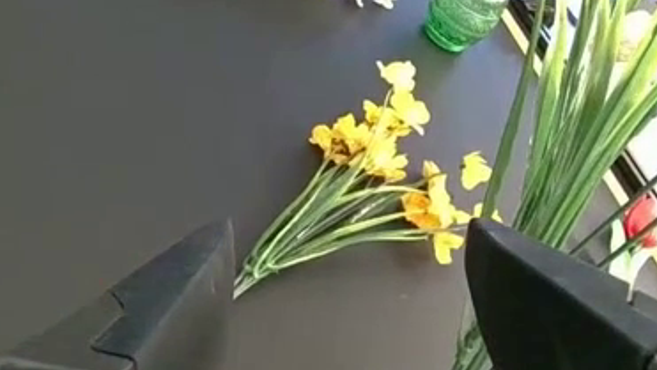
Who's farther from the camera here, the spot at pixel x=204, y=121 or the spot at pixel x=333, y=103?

the spot at pixel x=333, y=103

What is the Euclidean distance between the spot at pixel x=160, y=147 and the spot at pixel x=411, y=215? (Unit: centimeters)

18.2 cm

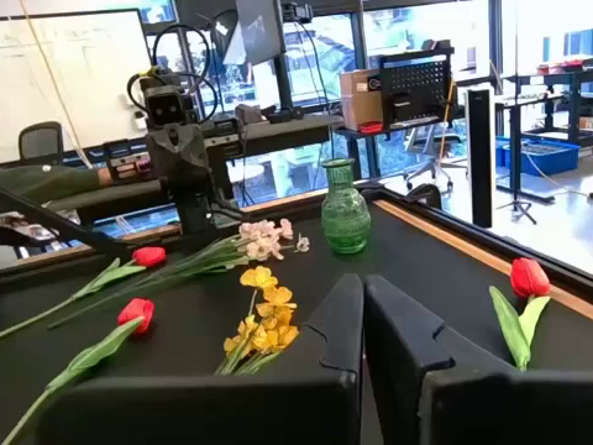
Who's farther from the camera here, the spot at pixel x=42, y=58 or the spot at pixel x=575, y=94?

the spot at pixel x=575, y=94

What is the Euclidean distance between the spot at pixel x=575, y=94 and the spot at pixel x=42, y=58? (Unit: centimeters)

455.8 cm

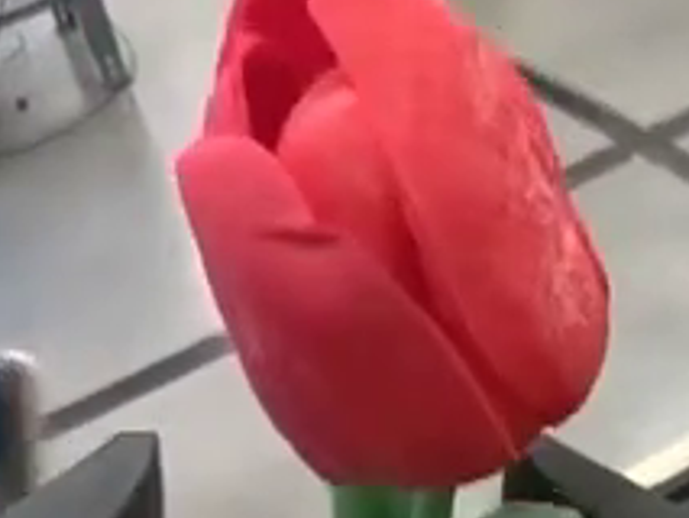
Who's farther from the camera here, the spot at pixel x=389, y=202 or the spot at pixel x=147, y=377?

the spot at pixel x=147, y=377

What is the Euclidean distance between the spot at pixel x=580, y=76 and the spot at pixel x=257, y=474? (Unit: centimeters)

137.5 cm

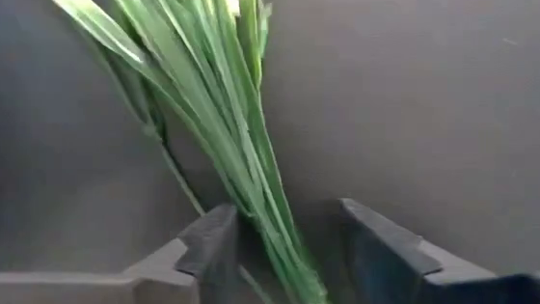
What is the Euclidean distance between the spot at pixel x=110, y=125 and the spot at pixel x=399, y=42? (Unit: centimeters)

10.8 cm

